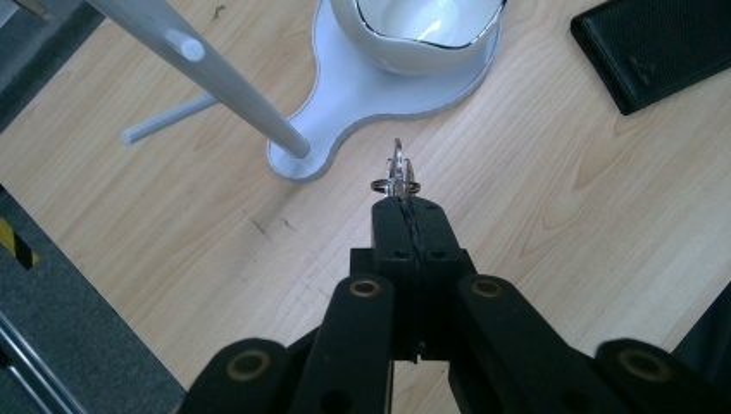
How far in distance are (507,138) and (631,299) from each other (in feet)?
0.52

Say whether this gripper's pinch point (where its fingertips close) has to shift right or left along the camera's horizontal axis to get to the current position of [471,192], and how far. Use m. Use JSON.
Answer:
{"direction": "right", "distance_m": 0.080}

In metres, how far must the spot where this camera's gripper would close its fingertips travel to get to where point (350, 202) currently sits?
0.22

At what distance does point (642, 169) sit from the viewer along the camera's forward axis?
0.30 meters

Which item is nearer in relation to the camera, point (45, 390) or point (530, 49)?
point (530, 49)

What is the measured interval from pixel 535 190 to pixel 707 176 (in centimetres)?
13.2

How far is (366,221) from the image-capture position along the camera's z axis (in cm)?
32.5

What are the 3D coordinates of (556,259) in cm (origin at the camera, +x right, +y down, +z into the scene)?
(15.3, 4.2, 30.0)

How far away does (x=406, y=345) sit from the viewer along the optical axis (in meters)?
0.08

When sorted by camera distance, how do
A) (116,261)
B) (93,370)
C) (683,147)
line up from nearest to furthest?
(683,147) → (116,261) → (93,370)

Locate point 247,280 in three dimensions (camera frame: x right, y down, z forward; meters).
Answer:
(-0.105, 0.065, 0.331)

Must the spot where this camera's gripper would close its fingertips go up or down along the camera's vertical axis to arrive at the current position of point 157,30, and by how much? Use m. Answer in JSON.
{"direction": "up", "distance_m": 0.077}

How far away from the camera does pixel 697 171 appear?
29.6cm

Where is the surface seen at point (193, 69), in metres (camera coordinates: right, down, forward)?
(-0.080, -0.064, 0.174)

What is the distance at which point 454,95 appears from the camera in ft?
1.04

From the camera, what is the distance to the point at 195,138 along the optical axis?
1.171ft

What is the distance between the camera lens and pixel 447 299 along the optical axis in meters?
0.08

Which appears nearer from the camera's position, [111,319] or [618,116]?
[618,116]

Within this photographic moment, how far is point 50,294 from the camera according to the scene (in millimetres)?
1023

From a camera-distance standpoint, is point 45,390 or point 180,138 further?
point 45,390

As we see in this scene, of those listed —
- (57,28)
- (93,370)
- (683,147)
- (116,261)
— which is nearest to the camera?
(683,147)

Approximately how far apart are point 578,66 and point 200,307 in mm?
392

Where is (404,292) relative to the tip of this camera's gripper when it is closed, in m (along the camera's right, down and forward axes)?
(-0.001, 0.011, -0.033)

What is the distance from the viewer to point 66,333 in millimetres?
1001

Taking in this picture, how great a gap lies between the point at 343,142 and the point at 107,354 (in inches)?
40.30

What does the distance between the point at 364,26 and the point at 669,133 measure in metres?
0.26

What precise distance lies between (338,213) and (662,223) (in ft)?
0.86
